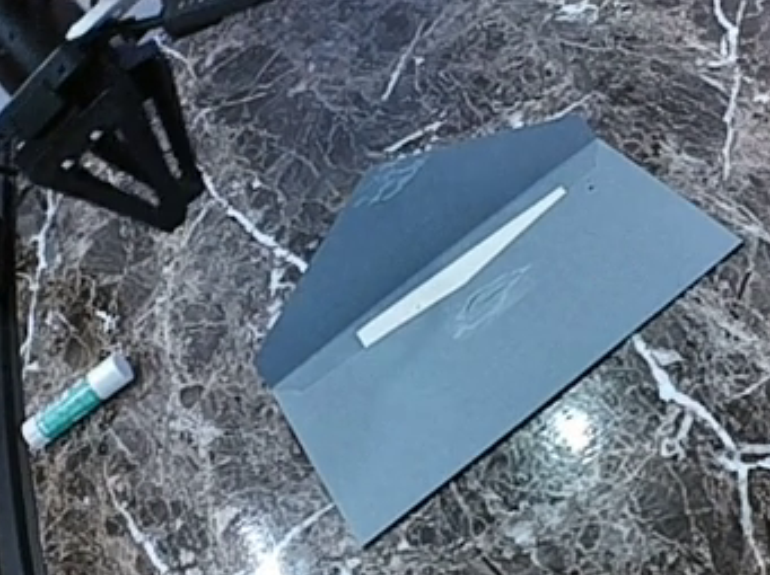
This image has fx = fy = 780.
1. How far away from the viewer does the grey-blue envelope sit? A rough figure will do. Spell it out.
Thirty-four centimetres
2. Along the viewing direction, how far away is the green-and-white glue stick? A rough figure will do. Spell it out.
Forty-two centimetres
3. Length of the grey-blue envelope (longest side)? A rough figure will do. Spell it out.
Twenty-two centimetres
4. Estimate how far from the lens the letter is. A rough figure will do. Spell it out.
Thirty-nine centimetres
